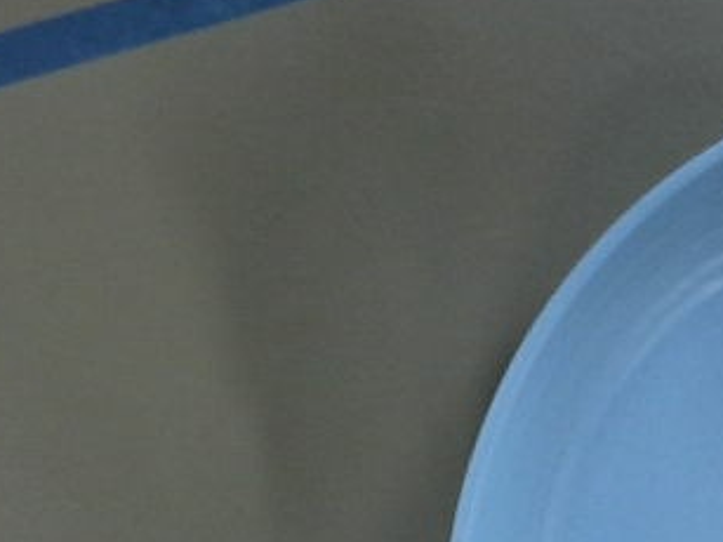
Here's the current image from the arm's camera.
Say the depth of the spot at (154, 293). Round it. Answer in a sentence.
In this image, the depth of the spot at (154, 293) is roughly 21 centimetres.
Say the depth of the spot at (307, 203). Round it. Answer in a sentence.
In this image, the depth of the spot at (307, 203) is roughly 21 centimetres.
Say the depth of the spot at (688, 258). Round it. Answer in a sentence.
In this image, the depth of the spot at (688, 258) is roughly 21 centimetres.
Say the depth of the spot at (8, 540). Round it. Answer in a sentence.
In this image, the depth of the spot at (8, 540) is roughly 20 centimetres.
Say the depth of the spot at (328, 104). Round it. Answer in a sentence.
In this image, the depth of the spot at (328, 104) is roughly 21 centimetres.
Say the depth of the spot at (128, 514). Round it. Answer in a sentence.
In this image, the depth of the spot at (128, 514) is roughly 20 centimetres.
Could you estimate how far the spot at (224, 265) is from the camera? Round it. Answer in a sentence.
The spot at (224, 265) lies at roughly 21 centimetres from the camera.
